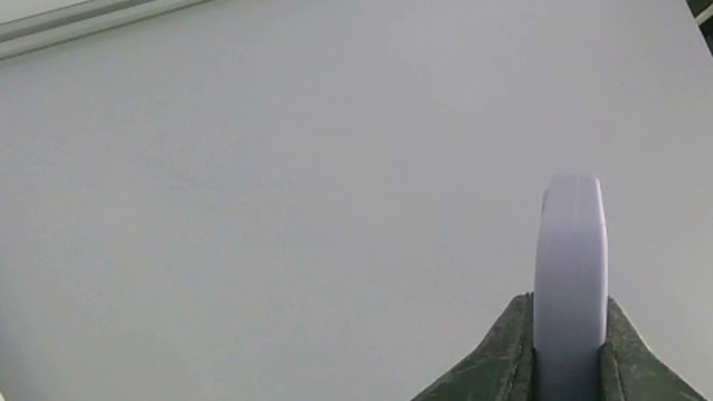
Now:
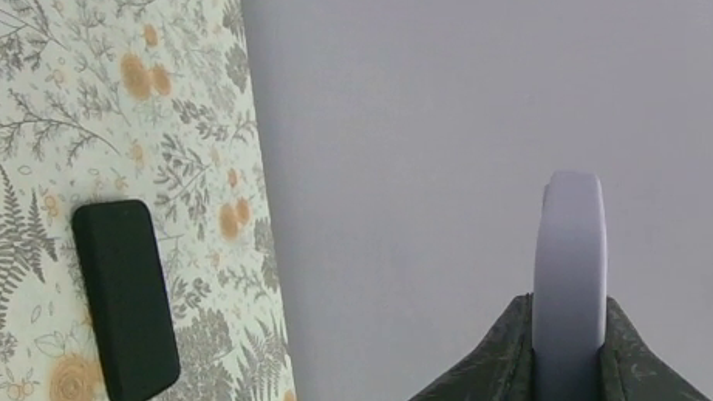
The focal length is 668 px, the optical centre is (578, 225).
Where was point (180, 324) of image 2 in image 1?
out of view
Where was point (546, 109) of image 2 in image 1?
[308, 197]
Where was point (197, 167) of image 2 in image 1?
out of view
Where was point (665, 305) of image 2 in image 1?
hidden
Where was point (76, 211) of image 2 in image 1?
out of view
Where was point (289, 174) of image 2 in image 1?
[20, 349]
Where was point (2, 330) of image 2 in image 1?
out of view
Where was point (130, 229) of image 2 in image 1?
out of view
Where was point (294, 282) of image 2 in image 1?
out of view
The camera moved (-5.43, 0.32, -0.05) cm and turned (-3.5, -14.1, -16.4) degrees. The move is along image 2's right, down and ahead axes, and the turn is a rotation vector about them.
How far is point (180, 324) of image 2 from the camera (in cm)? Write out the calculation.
In image 1: out of view, so can't triangulate
Depth by eye ~ 57.4 cm
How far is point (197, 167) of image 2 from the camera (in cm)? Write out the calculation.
In image 1: out of view, so can't triangulate
Depth by eye ~ 64.3 cm
